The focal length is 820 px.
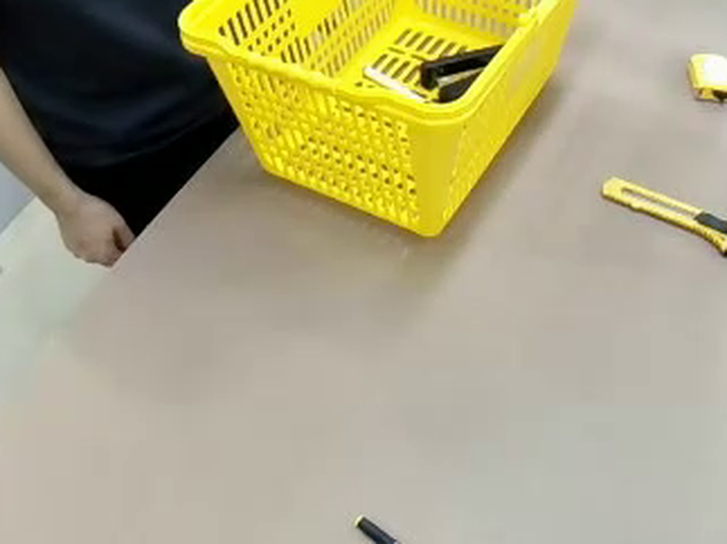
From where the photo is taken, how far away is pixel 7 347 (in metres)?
1.748

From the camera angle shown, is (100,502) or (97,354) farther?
(97,354)

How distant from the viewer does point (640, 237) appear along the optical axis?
71.3 cm

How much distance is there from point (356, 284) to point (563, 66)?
0.362m

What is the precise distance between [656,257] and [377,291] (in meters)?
0.252

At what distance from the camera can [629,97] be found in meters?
0.824

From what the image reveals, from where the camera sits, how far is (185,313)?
69.2 cm

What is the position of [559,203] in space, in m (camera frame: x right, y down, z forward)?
(0.181, -0.066, 0.742)

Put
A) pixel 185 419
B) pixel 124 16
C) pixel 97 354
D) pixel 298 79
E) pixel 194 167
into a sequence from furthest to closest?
pixel 194 167 → pixel 124 16 → pixel 97 354 → pixel 185 419 → pixel 298 79

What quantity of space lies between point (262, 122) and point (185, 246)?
14.0cm

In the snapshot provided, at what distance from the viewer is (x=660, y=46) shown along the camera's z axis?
876 mm

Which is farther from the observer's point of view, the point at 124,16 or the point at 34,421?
the point at 124,16

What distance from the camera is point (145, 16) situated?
33.78 inches

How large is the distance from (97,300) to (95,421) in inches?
4.83

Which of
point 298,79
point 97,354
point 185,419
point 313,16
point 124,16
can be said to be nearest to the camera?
point 298,79

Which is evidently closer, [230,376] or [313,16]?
[230,376]

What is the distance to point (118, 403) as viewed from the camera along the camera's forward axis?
25.40 inches

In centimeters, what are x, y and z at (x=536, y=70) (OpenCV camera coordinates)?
(16.0, -19.0, 73.7)

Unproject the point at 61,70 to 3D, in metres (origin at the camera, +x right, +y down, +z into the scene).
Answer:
(-0.334, -0.232, 0.856)

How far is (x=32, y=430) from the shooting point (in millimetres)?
636

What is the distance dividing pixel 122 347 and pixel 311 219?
8.09 inches

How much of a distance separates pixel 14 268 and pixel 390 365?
152.0 cm

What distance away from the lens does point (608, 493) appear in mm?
575
